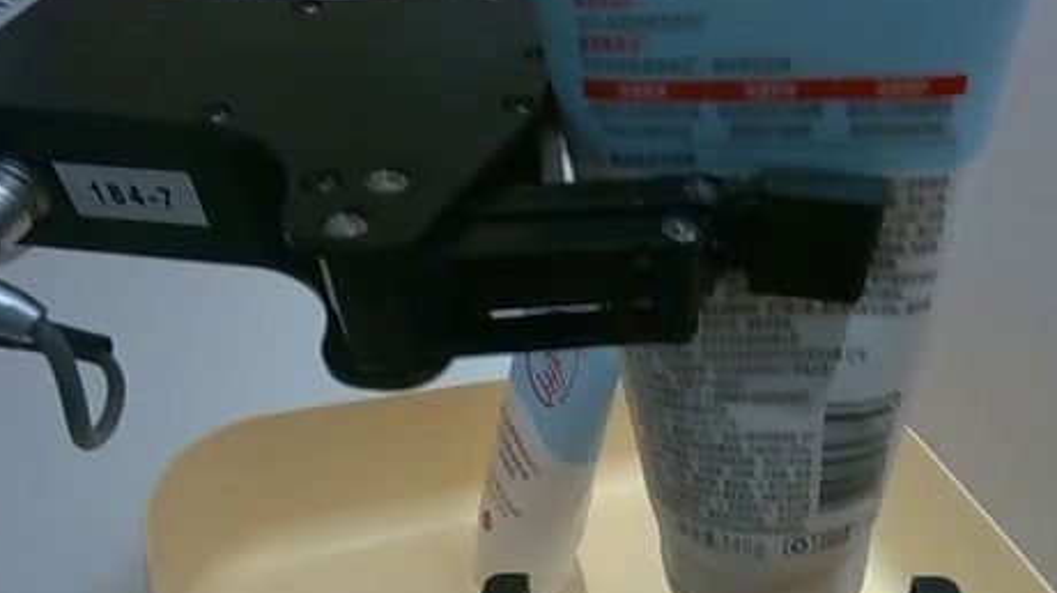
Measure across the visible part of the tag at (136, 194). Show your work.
Physical size ≈ 2.0 cm
Edge pixels: (65, 189), (198, 199)
Size in the image = √((198 - 65)² + (199 - 189)²) = 133 px
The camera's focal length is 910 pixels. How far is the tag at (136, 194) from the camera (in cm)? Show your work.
Depth = focal length × physical size / size in the image = 910 × 2.0 / 133 = 13.7 cm
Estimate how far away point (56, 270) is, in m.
0.520
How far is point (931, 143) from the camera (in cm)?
12.5
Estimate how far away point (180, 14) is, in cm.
14.5
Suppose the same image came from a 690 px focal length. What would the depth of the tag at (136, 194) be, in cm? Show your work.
Depth = focal length × physical size / size in the image = 690 × 2.0 / 133 = 10.4 cm
